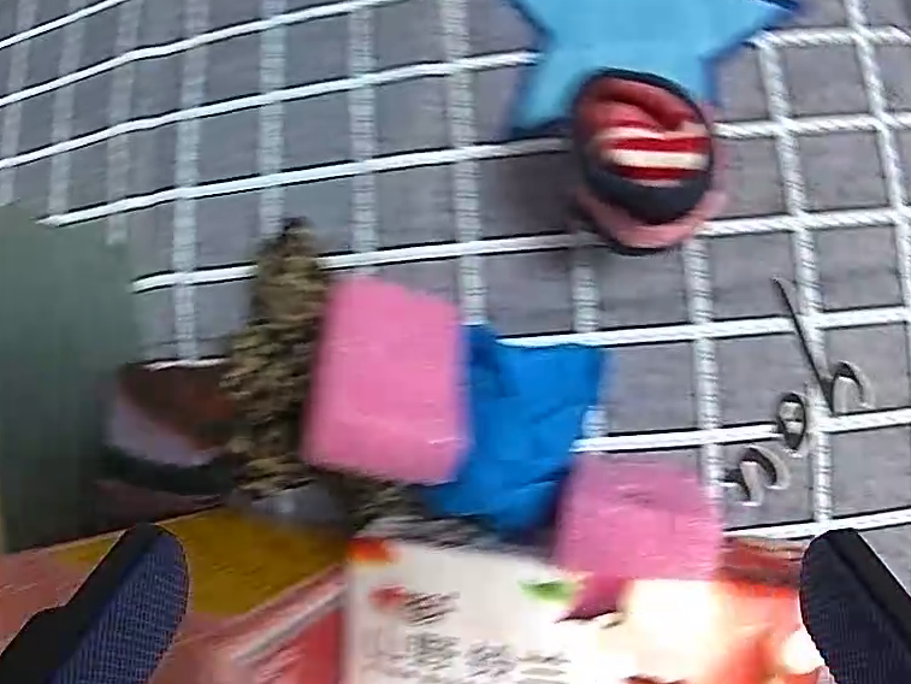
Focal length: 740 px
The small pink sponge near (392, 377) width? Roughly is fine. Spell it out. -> forty-six millimetres
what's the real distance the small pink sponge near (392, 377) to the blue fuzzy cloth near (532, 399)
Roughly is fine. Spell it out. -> fifty-two millimetres
